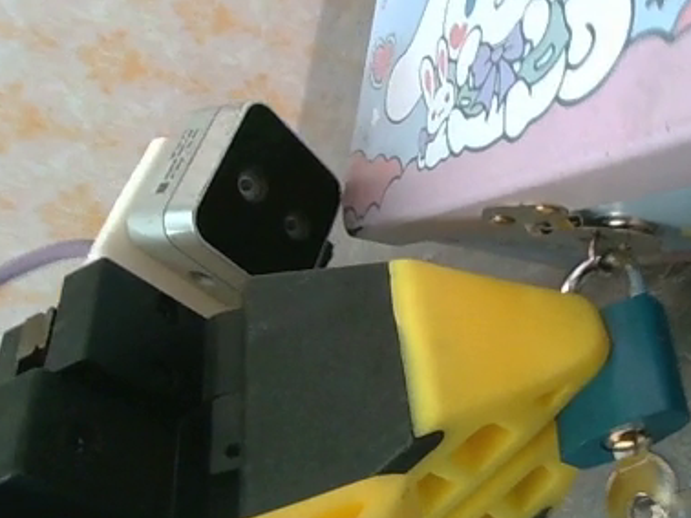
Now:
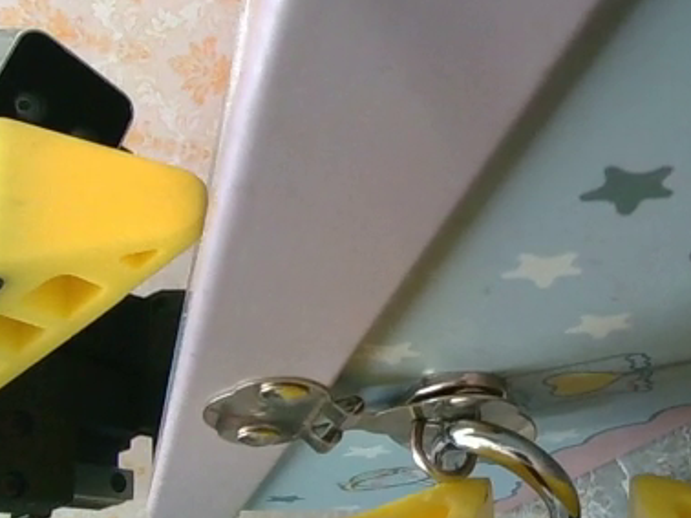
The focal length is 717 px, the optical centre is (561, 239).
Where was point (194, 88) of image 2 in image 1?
hidden
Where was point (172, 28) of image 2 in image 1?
[141, 118]
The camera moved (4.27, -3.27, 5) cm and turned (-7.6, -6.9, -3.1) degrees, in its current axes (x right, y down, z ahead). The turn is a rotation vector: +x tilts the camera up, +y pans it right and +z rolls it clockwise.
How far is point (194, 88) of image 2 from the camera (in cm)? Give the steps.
In image 1: hidden, so can't triangulate
Depth: about 62.3 cm
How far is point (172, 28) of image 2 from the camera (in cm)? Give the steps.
In image 1: (141, 118)
Lens distortion: small
With the camera's turn undone = (141, 118) rotated by (7.6, 6.9, 3.1) degrees = (248, 8)
Shift in x = 248 - 172 = 76 px
Pixels from centre = 248 - 561 = -313 px
Depth = (focal length * move right - pixels from centre * move ahead) / shift = (717 * 4.27 - (-313) * 5) / 76 = (3061.59 - (-1565)) / 76 = 4626.59 / 76 = 60.9 cm
